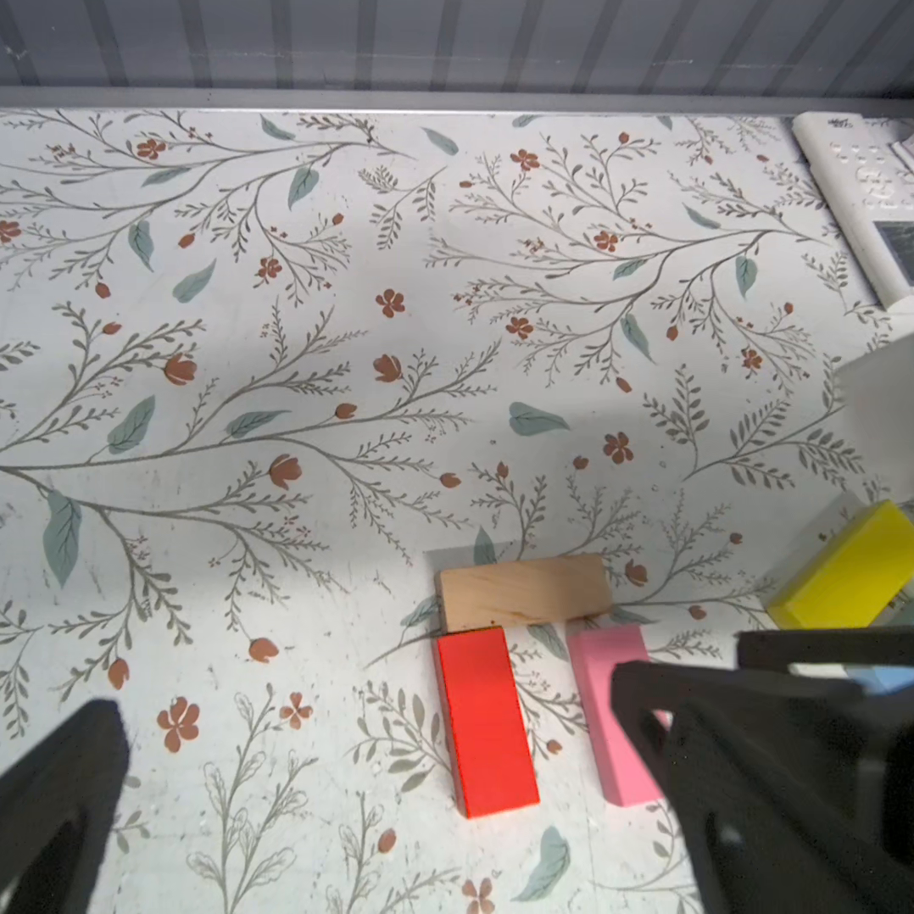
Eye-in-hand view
- Would shoving the yellow block @ <871, 559> leftward bring it closer to the middle of the picture?
- Yes
- Which side of the yellow block @ <871, 559>, right or left in the camera view, faces away from the pink block @ <588, 643>?
- Right
- Suppose a hand presses on the camera-view left side of the pink block @ <588, 643> and shoves it sideways; will the pink block @ <588, 643> go away from the gripper or toward the gripper?
- Away from the gripper
